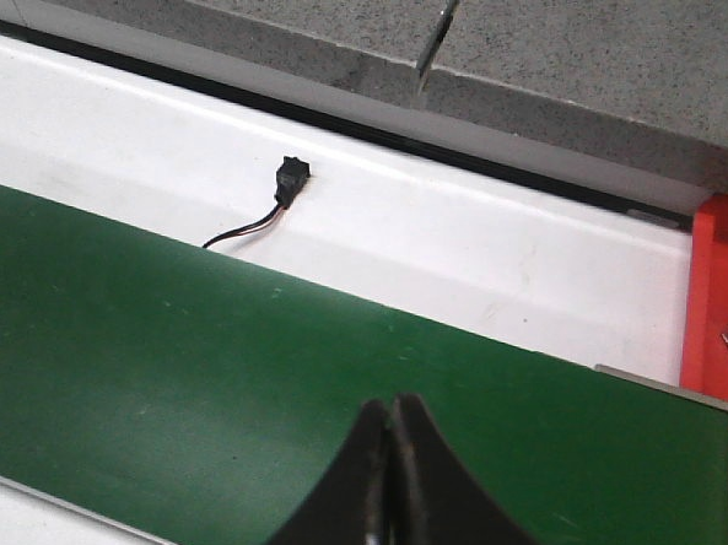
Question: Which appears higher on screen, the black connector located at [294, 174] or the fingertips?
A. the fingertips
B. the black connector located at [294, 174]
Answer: B

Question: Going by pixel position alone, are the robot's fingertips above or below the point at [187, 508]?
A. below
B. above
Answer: B

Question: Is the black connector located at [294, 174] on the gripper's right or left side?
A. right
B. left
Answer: B

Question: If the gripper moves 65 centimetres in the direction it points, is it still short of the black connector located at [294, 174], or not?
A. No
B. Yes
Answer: A

